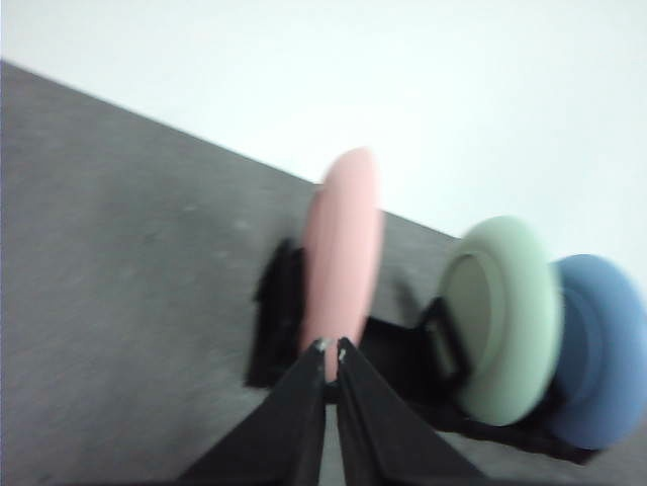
**What's the camera's distance to the green plate at pixel column 499, row 289?**
15.5 inches

**If you measured straight from the blue plate at pixel column 601, row 377 to the green plate at pixel column 499, row 289 with a ruler, what would you get?**
5.2 inches

**How long do you think the green plate at pixel column 499, row 289 is?**
7.2 inches

